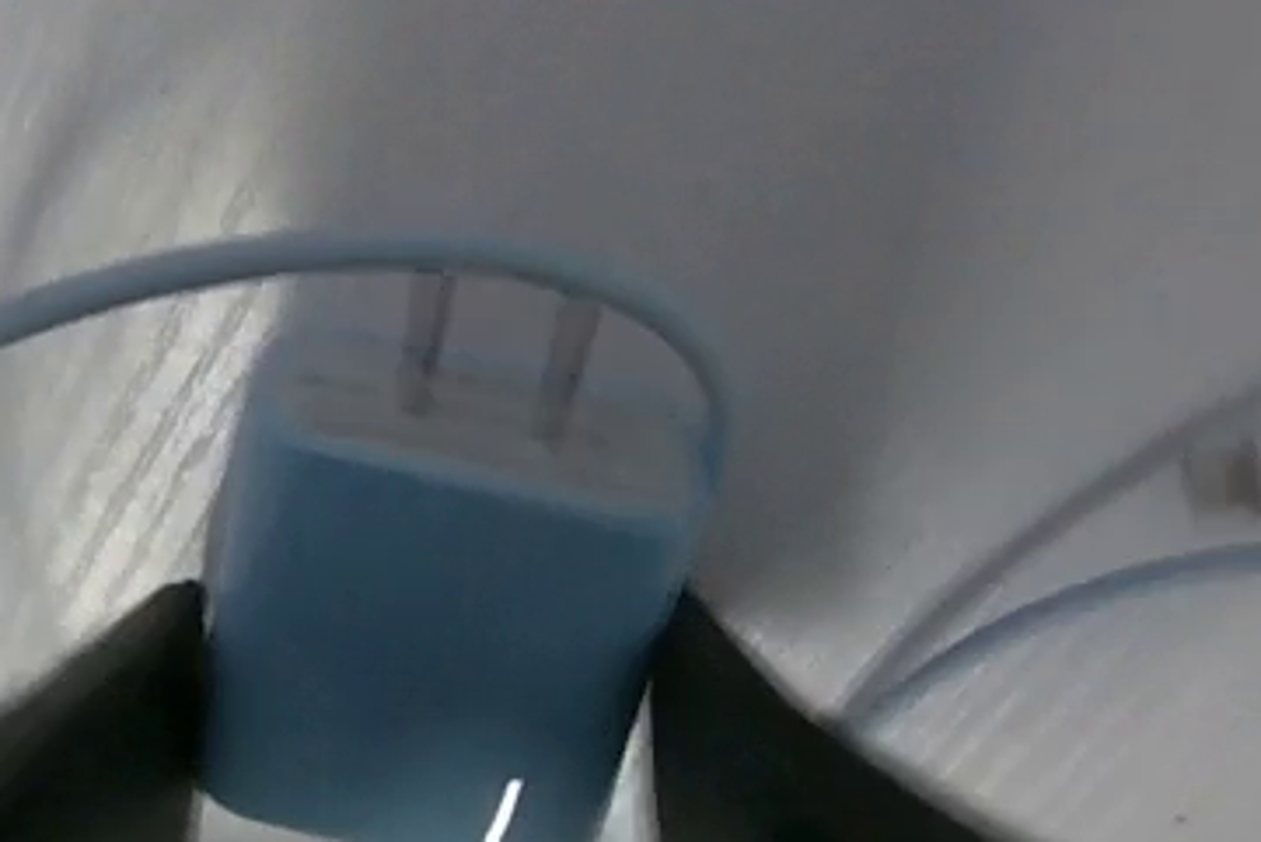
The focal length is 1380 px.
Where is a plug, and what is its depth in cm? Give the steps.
Pixel: (455, 543)
Endpoints: (214, 509), (665, 621)
Size in pixels = sqrt((665 - 214)**2 + (621 - 509)**2) = 465 px
Physical size ~ 4.2 cm
Depth = focal length * physical size / size in pixels = 1380 * 4.2 / 465 = 12.5 cm
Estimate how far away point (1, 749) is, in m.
0.10
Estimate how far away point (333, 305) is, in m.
0.14
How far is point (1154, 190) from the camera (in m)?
0.12
